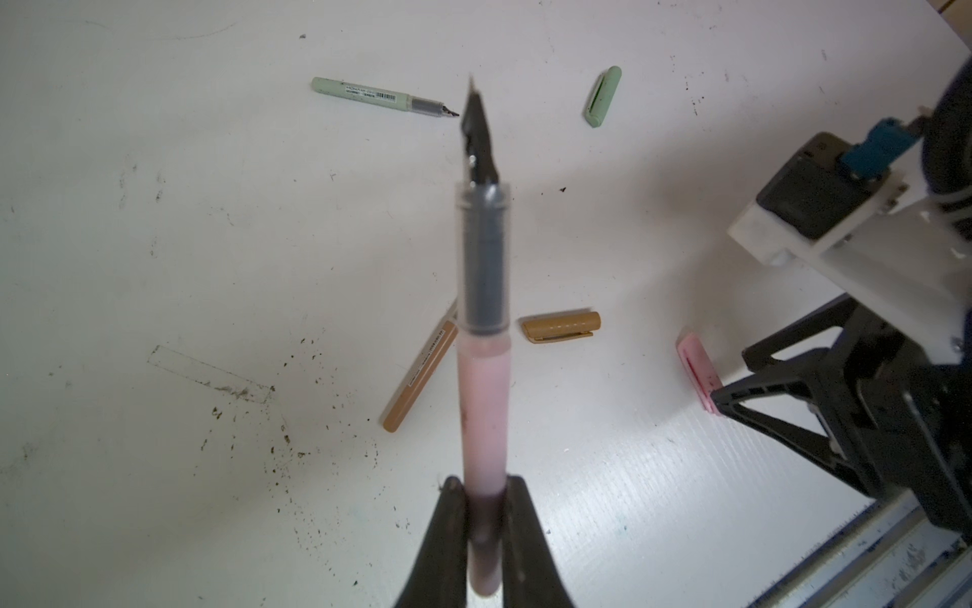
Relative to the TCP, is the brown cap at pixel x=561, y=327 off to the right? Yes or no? Yes
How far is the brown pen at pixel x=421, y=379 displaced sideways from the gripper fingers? Left 44 millimetres
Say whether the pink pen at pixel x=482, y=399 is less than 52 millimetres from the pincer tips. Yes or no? Yes
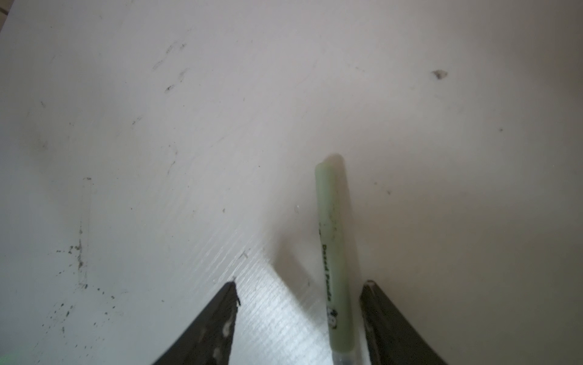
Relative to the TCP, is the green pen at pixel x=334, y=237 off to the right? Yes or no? Yes
